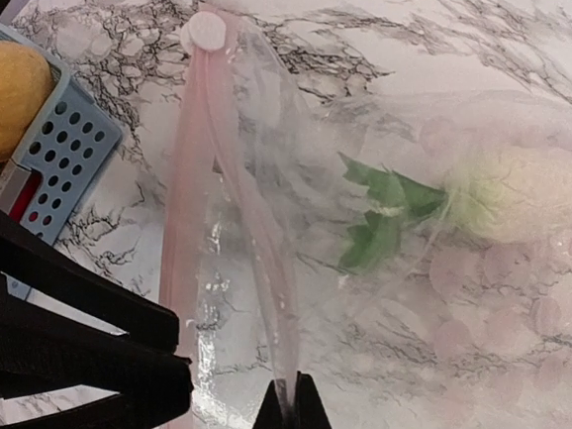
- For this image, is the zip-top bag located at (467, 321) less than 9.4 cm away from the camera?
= nope
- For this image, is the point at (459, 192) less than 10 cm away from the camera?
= nope
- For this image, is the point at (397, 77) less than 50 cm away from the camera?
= yep
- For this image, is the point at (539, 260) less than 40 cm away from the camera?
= yep
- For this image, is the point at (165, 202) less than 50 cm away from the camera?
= yep
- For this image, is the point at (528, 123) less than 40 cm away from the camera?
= yep
